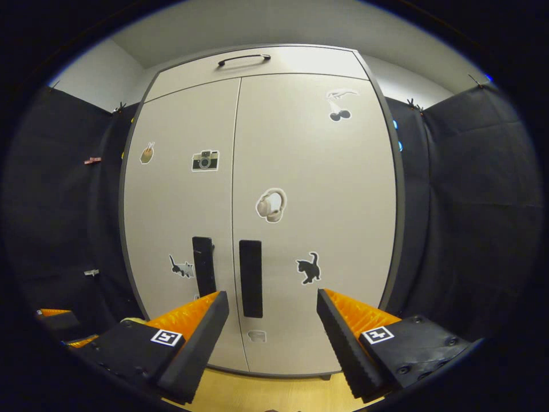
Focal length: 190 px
| distance camera to the point at (182, 86) | 12.0 inches |
| closest to lens, the point at (422, 208) or the point at (338, 258) | the point at (338, 258) |
| depth to the tall double-door shoe cabinet seen at (258, 189) | 10.9 inches |
| camera depth of the point at (171, 187) | 11.8 inches |
| viewer distance to the point at (215, 221) | 11.4 inches |
| the point at (391, 187) camera range | 9.8 inches |
| straight-line distance the point at (323, 77) to the point at (182, 86) | 12.6 inches |
